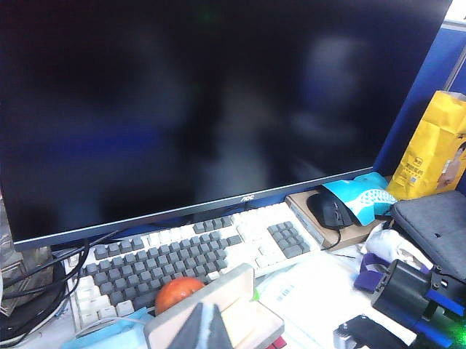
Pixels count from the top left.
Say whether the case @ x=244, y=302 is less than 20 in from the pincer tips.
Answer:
Yes.
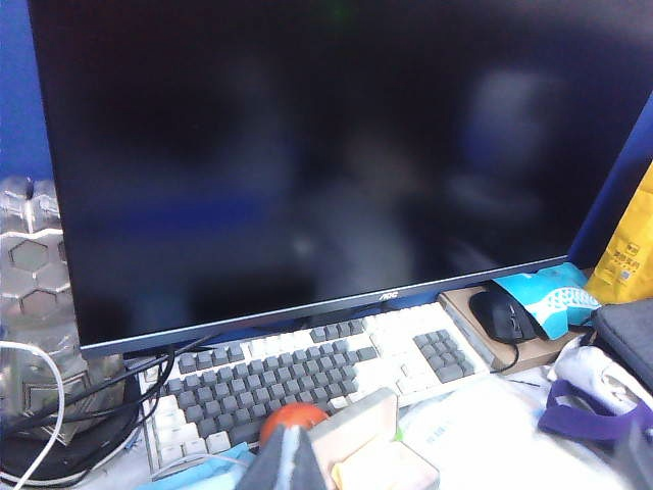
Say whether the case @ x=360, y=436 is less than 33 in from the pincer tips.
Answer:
Yes.
